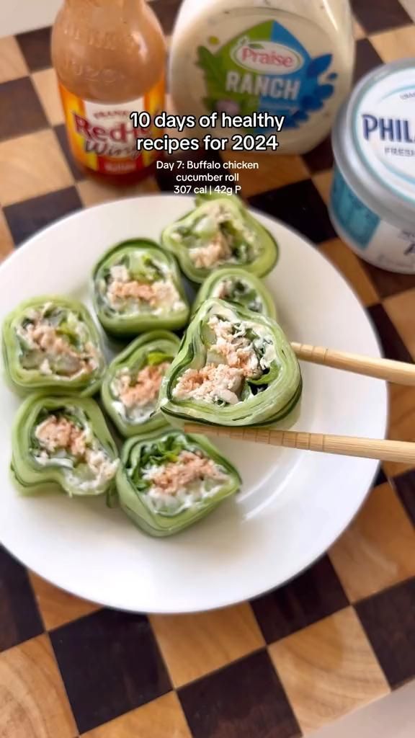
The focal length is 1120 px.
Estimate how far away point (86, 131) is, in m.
0.52
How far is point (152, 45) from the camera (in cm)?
50.2
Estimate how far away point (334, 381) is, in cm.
50.5
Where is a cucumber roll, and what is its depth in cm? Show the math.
Location: (232, 370)
Edges: (164, 378), (297, 364)
Size in the image = sqrt((297 - 164)^2 + (378 - 364)^2) = 134 px
True size ≈ 5.0 cm
Distance from the camera = focal length * true size / size in the image = 1120 * 5.0 / 134 = 41.8 cm
